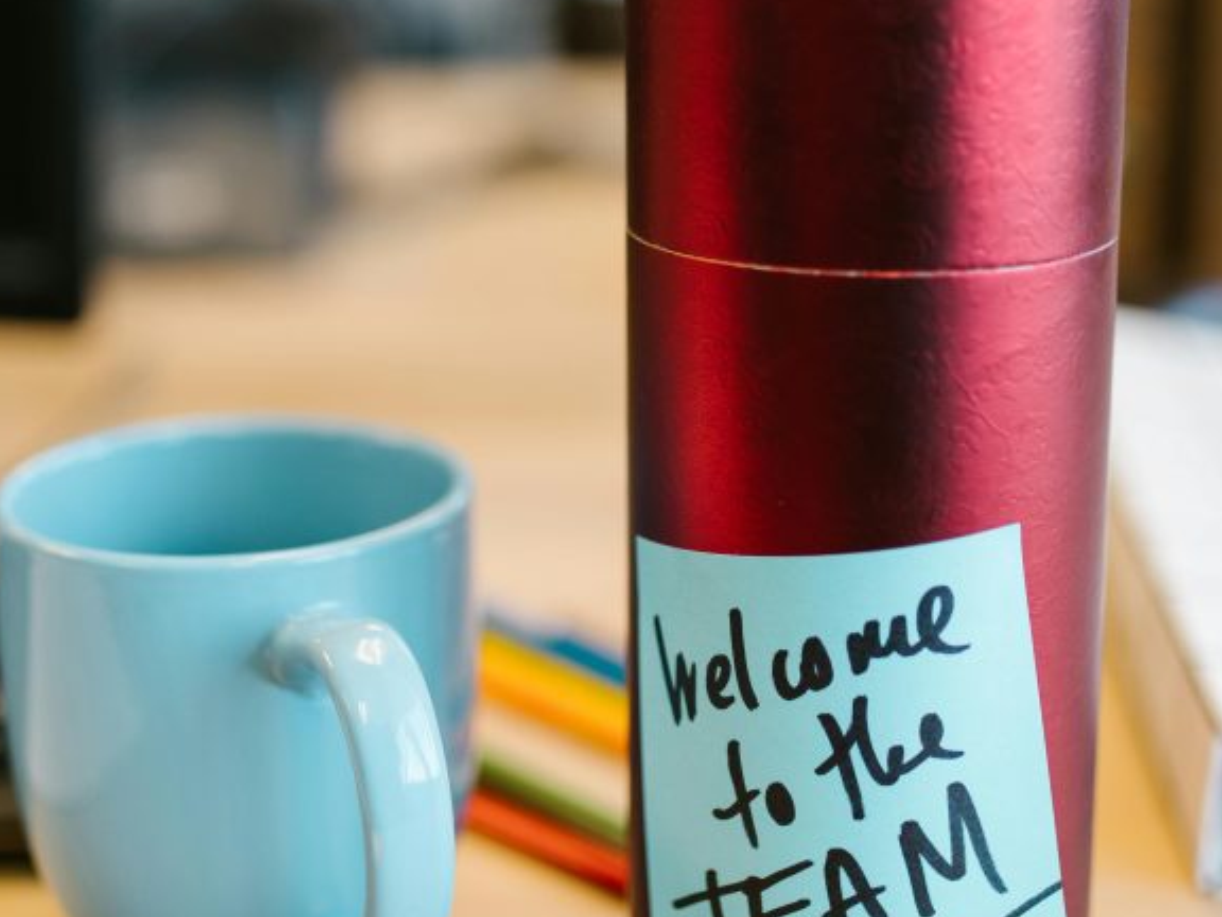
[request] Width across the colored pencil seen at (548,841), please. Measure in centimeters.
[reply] 0.8 cm, roughly.
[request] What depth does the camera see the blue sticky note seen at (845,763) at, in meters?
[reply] About 0.555 m from the camera.
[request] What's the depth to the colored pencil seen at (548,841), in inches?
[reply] It's about 28.3 in away.
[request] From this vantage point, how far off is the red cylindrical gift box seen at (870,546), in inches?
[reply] Estimated at 21.6 in.
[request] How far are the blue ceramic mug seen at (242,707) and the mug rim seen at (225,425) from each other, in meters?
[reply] About 0.110 m, straight-line.
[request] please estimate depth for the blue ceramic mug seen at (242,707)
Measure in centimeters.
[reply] Looks like 60.0 cm.
